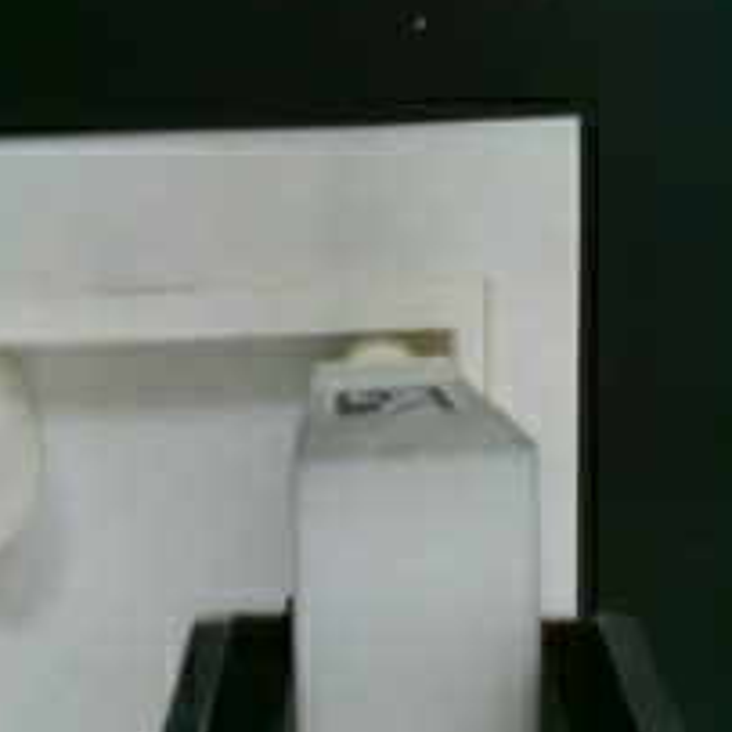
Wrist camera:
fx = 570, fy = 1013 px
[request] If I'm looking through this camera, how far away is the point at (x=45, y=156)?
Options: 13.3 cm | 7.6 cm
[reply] 13.3 cm
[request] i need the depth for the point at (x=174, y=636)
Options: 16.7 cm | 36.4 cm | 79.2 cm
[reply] 16.7 cm
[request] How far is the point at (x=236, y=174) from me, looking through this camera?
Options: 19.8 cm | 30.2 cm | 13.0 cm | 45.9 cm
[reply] 13.0 cm
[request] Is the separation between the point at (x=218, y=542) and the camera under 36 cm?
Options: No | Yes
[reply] Yes
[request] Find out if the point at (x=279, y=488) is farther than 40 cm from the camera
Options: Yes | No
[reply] No
